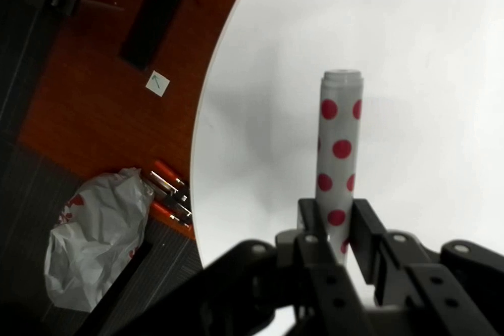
- So how far away from us is the white plastic bag at (97, 233) in this picture?
- It's about 89.8 cm away.
- how long is the thing, the white plastic bag at (97, 233)
- 39.9 cm end to end.
